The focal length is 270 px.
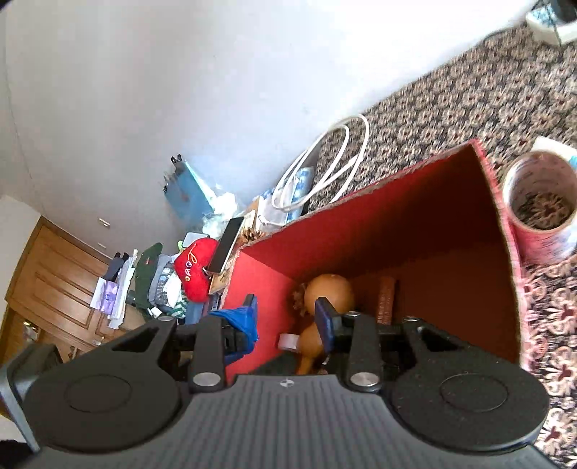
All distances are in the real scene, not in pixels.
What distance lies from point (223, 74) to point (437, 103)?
463 mm

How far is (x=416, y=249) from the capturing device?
25.5 cm

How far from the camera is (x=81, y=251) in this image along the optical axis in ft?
6.168

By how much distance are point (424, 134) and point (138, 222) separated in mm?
1344

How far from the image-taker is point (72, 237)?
1.827m

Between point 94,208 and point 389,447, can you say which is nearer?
point 389,447

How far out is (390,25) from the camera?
1.190 ft

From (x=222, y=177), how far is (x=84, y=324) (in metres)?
2.064

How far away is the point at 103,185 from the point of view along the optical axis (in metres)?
1.028

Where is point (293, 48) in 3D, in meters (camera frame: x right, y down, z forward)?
(0.009, -0.385, 0.455)

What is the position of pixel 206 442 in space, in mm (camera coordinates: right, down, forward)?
(-16, 39, 38)

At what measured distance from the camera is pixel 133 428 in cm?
3.7

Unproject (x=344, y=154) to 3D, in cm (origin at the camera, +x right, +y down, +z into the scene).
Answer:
(11.0, -16.1, 50.8)

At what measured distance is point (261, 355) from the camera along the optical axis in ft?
1.021

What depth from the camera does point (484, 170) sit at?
0.411 ft

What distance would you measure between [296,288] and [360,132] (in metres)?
0.338

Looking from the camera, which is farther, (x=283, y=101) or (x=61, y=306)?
(x=61, y=306)

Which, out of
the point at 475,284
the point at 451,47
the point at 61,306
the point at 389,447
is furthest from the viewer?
the point at 61,306

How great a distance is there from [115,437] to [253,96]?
660mm

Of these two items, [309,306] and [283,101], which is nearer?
[309,306]

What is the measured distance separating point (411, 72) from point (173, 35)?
527 mm

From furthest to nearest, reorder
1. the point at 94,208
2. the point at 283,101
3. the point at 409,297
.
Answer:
the point at 94,208 > the point at 283,101 > the point at 409,297

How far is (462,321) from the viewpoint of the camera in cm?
19.8
